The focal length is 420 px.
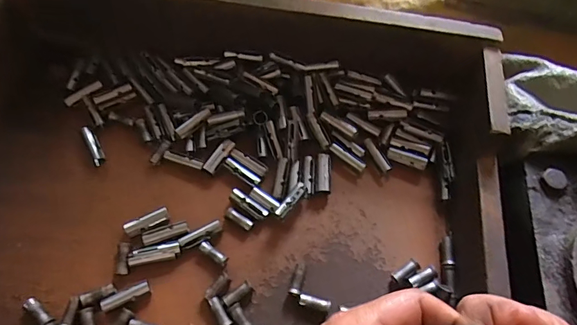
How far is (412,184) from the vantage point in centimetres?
38.9

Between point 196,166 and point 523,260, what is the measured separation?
0.289 meters

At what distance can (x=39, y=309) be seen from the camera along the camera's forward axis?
1.032 ft

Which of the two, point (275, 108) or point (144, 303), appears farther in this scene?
point (275, 108)

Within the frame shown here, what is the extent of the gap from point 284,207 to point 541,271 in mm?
210

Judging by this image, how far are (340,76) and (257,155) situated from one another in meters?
0.112

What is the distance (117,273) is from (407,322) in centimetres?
23.2

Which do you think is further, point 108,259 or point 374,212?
point 374,212

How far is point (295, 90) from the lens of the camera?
39.7 centimetres

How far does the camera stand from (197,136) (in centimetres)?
38.4

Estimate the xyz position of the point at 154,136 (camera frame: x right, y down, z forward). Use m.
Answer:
(-0.124, -0.024, 0.386)

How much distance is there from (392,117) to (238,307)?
0.221 metres

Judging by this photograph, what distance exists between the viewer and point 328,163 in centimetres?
38.3

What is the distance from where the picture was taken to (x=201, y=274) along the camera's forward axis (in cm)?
34.0

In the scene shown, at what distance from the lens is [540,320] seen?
229mm

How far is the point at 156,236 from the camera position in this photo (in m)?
0.343

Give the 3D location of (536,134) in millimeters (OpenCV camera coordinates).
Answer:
(217, -25, 367)

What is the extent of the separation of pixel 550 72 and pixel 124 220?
408mm

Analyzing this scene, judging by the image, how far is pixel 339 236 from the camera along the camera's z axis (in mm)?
363

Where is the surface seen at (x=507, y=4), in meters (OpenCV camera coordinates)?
(0.261, -0.189, 0.499)

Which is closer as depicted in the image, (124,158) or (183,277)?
(183,277)
